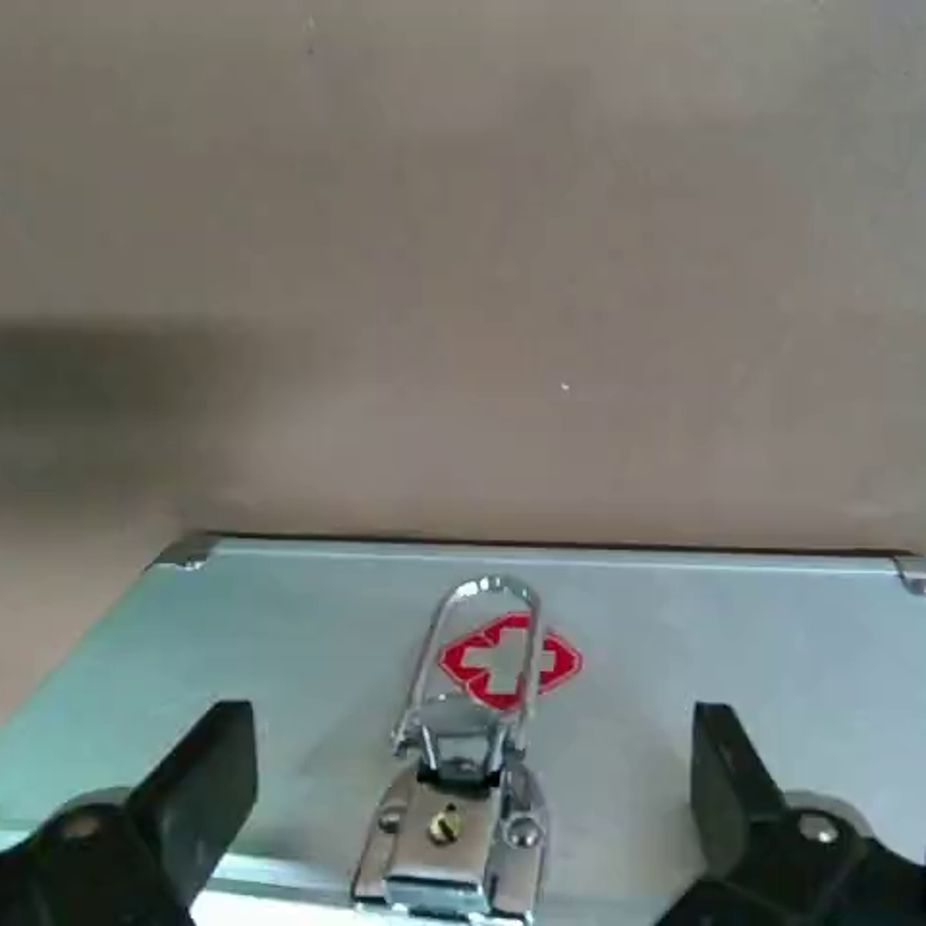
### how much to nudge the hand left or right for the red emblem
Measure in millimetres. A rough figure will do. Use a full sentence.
Centering the tool tip on the red emblem calls for a sideways translation of 4mm to the left.

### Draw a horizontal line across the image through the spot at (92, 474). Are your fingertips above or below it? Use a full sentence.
The fingertips appear below the spot at (92, 474) in the image.

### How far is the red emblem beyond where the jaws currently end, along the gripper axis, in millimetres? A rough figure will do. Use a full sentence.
Along the tool axis, the red emblem sits beyond the tool tip by 24mm.

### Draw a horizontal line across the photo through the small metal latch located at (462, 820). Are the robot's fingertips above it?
Yes.

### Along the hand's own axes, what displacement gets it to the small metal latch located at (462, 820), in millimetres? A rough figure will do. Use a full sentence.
For the tool tip to get to the small metal latch located at (462, 820), move it 1mm to the left, 7mm down and 26mm back.

